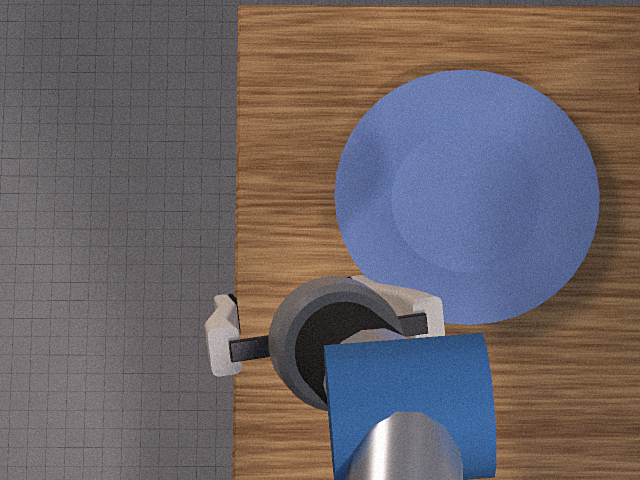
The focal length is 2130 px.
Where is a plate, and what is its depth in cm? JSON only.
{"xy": [468, 194], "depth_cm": 142.7}
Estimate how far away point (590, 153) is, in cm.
142.2
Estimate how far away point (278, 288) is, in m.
1.415
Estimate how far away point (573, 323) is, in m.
1.409
